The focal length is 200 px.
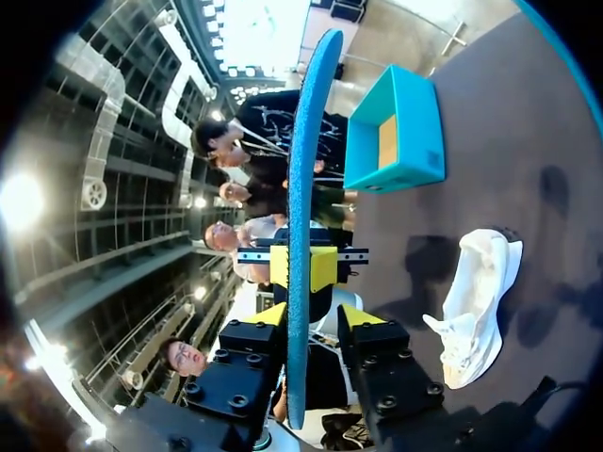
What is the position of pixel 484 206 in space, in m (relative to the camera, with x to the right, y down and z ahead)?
(0.318, -0.047, 0.269)

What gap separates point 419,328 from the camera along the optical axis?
0.411 m

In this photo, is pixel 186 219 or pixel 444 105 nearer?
pixel 444 105

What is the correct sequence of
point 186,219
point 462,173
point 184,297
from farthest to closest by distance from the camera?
point 186,219, point 184,297, point 462,173

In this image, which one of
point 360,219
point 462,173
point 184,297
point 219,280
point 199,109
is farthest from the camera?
point 219,280

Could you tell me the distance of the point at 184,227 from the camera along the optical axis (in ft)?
17.938

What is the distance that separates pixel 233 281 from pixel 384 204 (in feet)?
22.701

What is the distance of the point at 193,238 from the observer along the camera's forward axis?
571.2 centimetres

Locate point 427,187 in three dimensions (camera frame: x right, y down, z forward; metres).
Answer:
(0.294, -0.114, 0.451)

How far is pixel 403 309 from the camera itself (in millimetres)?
497

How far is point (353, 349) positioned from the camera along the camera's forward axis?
0.074 meters

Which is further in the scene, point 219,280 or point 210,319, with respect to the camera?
point 219,280

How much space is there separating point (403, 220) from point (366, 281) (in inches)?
12.73

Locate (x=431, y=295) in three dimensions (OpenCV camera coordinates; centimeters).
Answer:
(27.8, 15.1, 39.6)

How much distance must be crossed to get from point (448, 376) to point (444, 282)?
0.211 metres

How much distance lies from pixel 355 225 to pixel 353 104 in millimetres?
3625

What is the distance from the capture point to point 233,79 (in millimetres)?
4827

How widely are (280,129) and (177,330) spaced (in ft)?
20.789

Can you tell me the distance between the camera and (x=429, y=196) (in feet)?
1.449

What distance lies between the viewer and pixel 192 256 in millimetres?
5491

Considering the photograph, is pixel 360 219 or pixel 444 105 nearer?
pixel 444 105

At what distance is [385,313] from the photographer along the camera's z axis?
0.591 m

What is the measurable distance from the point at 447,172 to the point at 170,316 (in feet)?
20.848
